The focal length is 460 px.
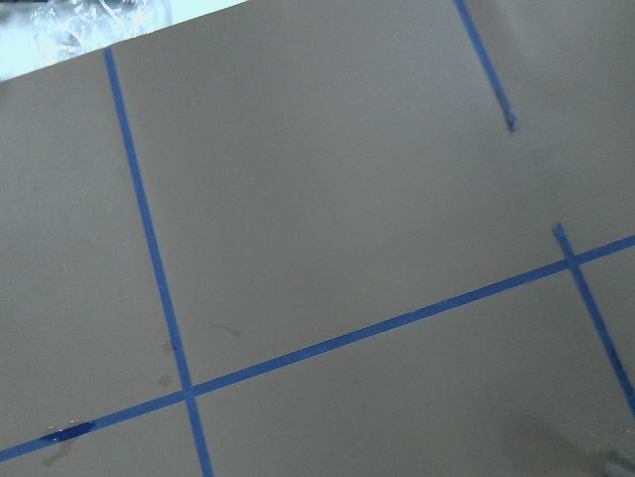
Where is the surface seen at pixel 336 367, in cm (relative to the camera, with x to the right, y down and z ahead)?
(1.8, 12.2, 44.8)

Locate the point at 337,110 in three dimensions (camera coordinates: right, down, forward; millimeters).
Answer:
(21, -140, 498)

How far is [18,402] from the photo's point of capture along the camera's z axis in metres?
0.454

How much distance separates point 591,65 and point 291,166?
1.125 feet

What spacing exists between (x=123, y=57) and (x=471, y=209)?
0.417 meters

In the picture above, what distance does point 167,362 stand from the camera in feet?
1.494

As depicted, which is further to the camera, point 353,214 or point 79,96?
point 79,96

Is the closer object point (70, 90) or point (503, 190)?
point (503, 190)

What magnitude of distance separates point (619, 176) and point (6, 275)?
64.2 centimetres

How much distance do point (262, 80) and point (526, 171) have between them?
0.297 m

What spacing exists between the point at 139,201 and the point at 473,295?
357 millimetres

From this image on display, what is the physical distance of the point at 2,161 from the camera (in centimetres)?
50.2

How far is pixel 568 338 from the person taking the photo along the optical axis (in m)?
0.445

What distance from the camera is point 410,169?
482mm

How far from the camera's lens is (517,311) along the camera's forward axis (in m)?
0.451

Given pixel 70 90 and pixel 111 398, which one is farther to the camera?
pixel 70 90

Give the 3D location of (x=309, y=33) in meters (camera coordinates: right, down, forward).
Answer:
(-0.010, -0.232, 0.516)

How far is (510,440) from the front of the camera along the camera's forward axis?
0.429 meters

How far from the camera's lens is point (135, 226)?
483mm

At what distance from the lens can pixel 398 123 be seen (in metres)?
0.493

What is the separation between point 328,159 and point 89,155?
10.19 inches
